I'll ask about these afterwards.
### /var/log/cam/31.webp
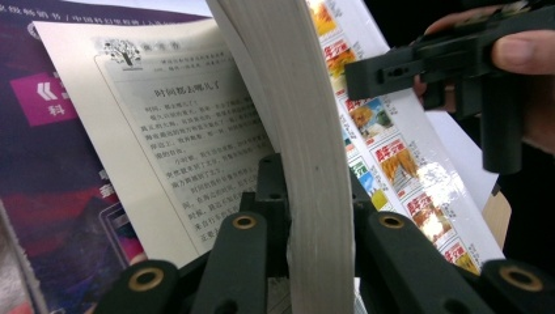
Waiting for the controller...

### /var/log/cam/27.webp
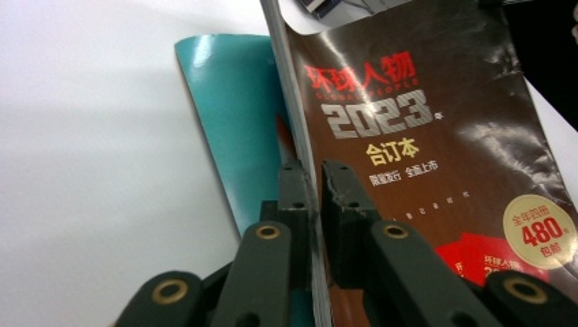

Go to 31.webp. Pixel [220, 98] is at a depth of 178 mm.
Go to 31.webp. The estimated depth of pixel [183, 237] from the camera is 112 mm.
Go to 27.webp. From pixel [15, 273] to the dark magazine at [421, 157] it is 192 mm.
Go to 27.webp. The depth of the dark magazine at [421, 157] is 184 mm.
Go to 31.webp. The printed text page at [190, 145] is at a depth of 150 mm.
